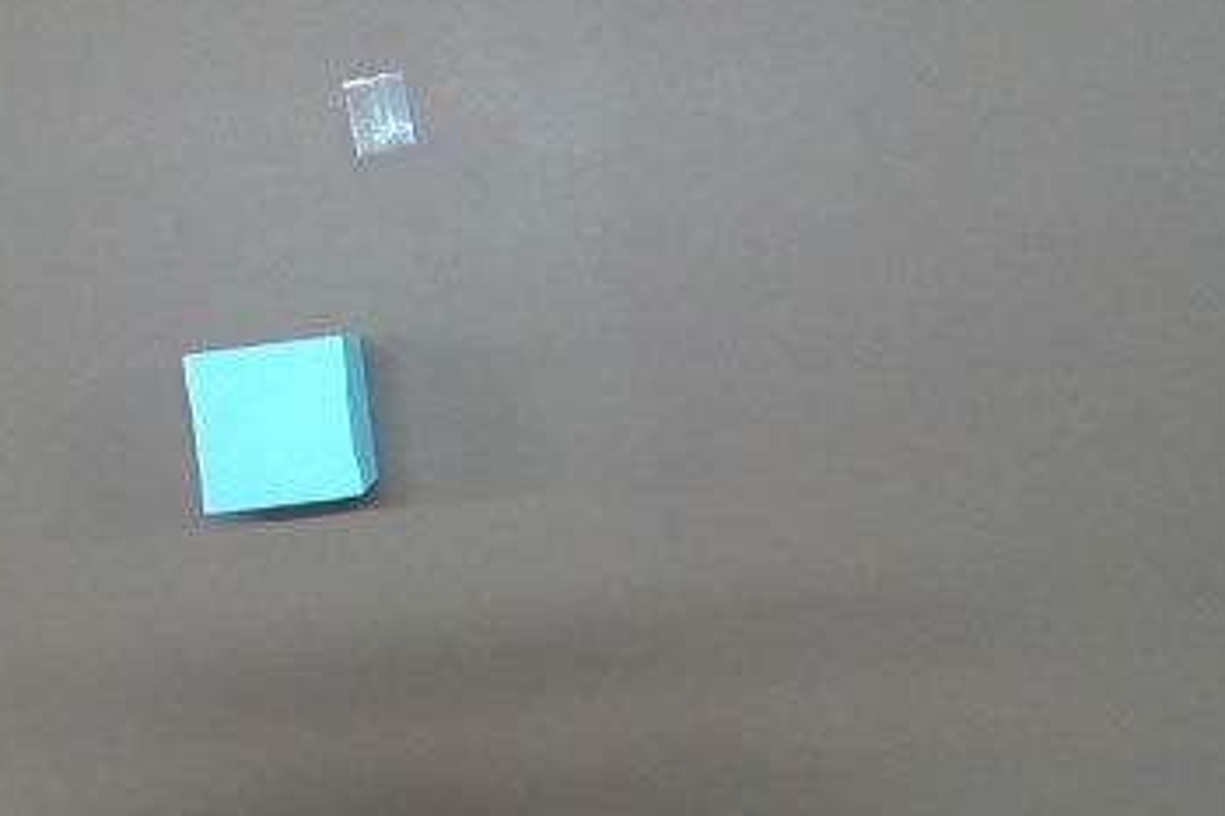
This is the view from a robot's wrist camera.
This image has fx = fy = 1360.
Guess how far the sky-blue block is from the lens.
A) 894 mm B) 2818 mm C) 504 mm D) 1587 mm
C
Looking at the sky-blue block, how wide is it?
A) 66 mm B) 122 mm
A
